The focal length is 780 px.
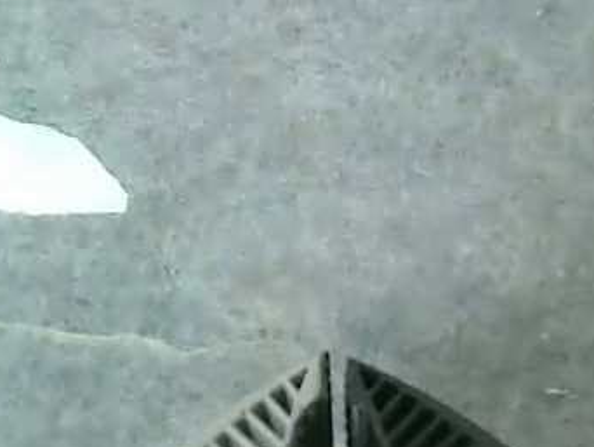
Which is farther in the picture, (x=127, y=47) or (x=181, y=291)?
(x=127, y=47)

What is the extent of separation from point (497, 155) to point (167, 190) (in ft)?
0.283

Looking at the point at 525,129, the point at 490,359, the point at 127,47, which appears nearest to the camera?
the point at 490,359

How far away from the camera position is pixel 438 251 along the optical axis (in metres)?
0.194

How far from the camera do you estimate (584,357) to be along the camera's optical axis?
18.1cm

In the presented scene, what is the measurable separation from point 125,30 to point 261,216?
6.8cm

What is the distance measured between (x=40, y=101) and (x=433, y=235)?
0.364 feet

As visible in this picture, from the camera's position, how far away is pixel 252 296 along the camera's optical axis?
0.642 ft

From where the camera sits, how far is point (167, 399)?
18.9 centimetres

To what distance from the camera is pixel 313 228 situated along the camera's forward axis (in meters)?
0.200

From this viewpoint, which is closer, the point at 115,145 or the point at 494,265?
the point at 494,265

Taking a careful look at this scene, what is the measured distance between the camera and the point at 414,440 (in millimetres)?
110

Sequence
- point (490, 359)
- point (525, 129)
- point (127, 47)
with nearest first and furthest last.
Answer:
point (490, 359) → point (525, 129) → point (127, 47)

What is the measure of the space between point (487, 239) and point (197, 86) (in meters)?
0.088

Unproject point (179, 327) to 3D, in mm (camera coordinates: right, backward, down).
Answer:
(-28, -195, 25)

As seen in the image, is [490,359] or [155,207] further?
[155,207]

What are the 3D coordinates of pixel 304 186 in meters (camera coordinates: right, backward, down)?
(0.002, -0.205, -0.009)

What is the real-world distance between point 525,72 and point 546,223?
0.146 ft

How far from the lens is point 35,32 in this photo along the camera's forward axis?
0.230m

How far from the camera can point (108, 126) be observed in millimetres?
217

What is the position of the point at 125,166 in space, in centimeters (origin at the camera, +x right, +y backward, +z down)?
(-4.4, -21.2, -1.5)

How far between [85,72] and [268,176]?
59 millimetres

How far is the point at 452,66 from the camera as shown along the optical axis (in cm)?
21.3
